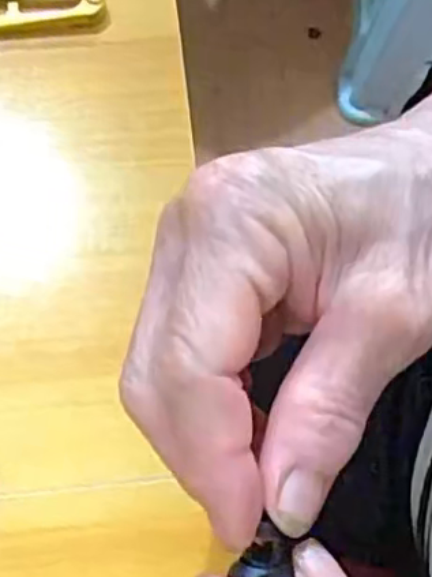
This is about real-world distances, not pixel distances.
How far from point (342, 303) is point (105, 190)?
0.563ft

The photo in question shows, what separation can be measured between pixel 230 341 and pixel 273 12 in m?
0.884

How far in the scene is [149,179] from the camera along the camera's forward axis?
1.107ft

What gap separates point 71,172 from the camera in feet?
1.105

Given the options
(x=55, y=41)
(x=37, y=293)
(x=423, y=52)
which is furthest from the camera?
(x=423, y=52)

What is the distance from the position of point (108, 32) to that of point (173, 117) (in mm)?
53

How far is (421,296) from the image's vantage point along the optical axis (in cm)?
18.7

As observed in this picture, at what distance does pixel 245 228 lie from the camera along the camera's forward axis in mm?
180

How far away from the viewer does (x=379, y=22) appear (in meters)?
0.843

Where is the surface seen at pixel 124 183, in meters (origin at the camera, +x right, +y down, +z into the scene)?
(-0.039, -0.044, 0.337)

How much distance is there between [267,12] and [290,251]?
866 millimetres

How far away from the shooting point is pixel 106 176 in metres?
0.338

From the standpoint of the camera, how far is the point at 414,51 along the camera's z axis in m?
0.852

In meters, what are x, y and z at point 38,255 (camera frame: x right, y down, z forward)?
(-0.073, -0.013, 0.325)

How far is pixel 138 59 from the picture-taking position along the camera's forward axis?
0.359 metres

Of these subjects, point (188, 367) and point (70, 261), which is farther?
point (70, 261)

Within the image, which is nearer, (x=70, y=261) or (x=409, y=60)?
(x=70, y=261)

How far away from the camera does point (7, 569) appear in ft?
0.916

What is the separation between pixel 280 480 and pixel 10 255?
0.593 ft

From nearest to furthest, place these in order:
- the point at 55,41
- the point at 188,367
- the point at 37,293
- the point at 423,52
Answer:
the point at 188,367 → the point at 37,293 → the point at 55,41 → the point at 423,52

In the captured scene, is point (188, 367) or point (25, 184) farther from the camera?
point (25, 184)

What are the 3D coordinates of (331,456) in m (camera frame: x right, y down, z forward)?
(0.028, 0.040, 0.188)

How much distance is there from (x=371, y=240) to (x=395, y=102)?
0.771 metres
